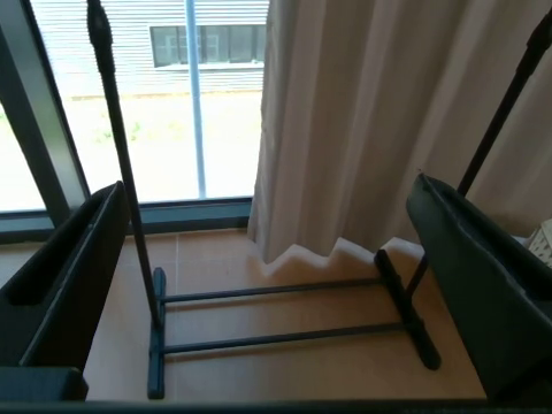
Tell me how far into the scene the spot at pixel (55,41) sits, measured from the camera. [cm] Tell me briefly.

Around 96.2cm.

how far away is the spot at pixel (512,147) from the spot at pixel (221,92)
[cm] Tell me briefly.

87.5cm

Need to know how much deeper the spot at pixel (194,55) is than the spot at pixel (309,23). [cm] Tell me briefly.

Just about 23.9cm.

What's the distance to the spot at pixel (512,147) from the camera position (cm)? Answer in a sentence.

I'd estimate 115.4cm.

